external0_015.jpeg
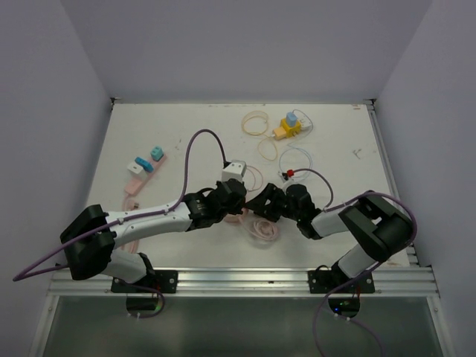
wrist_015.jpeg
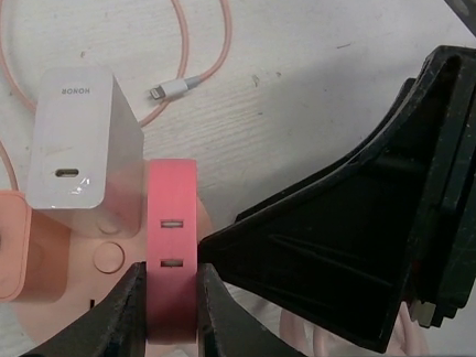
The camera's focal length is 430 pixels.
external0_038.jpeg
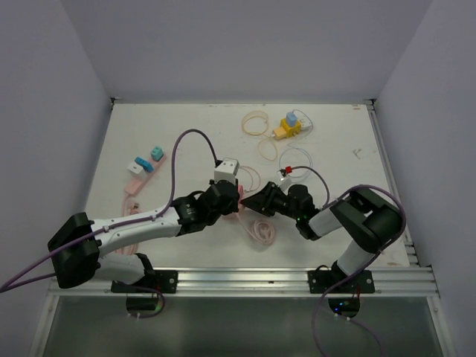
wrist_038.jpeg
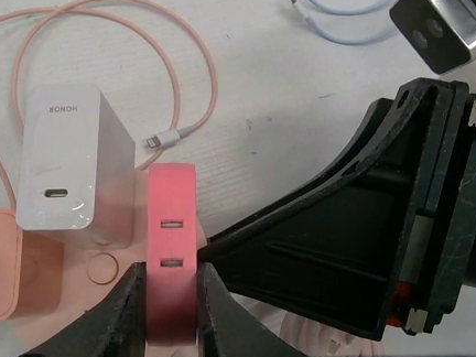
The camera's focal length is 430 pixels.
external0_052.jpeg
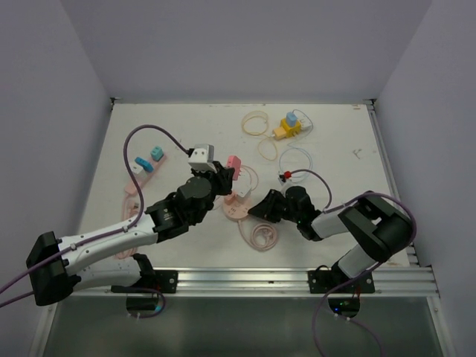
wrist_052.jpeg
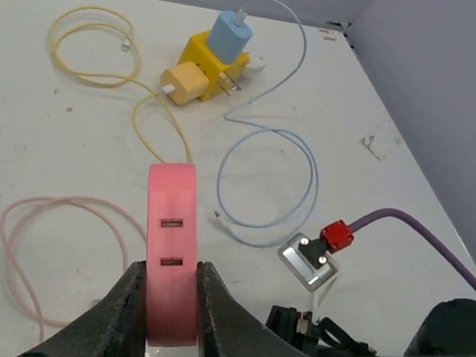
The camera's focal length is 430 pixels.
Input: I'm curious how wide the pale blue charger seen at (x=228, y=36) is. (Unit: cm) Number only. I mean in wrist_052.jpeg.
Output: 4.4
